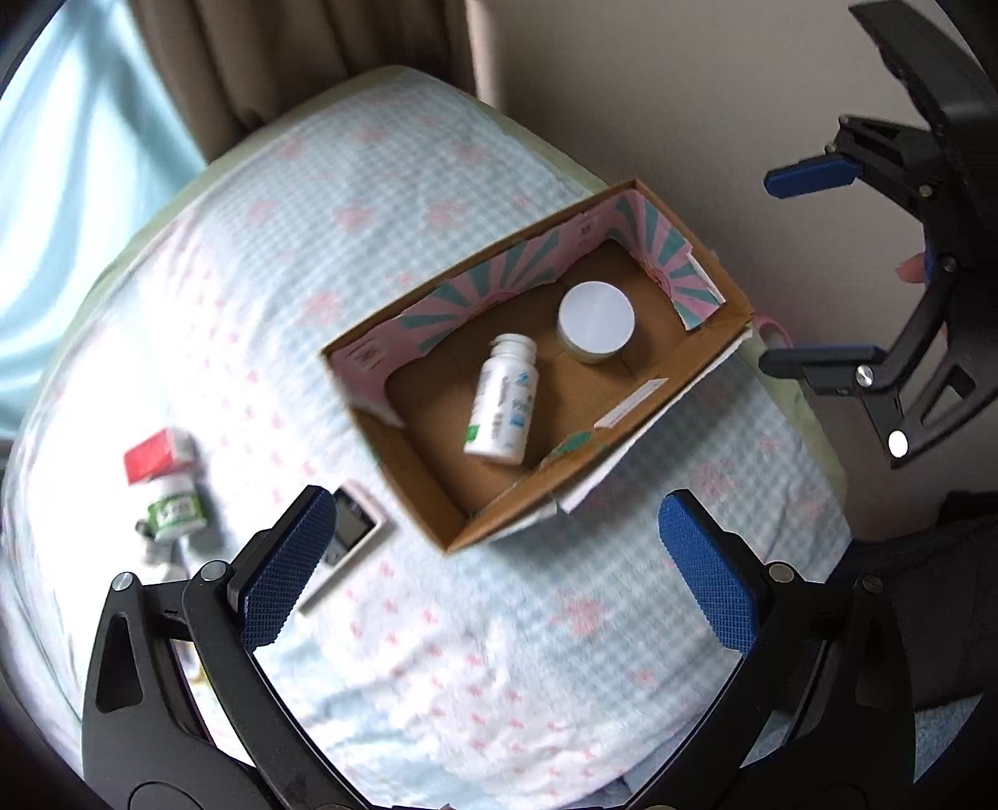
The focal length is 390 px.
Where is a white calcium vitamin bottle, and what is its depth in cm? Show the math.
Position in the image: (507, 384)
Endpoints: (492, 460), (517, 334)
Size in pixels = sqrt((517 - 492)**2 + (460 - 334)**2) = 128 px
Real size ~ 11.2 cm
Distance = focal length * real size / size in pixels = 390 * 11.2 / 128 = 34.1 cm
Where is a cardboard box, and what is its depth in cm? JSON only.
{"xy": [406, 369], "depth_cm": 35.8}
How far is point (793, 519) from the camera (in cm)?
32.5
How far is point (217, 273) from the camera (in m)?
0.388
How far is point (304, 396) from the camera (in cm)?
35.6
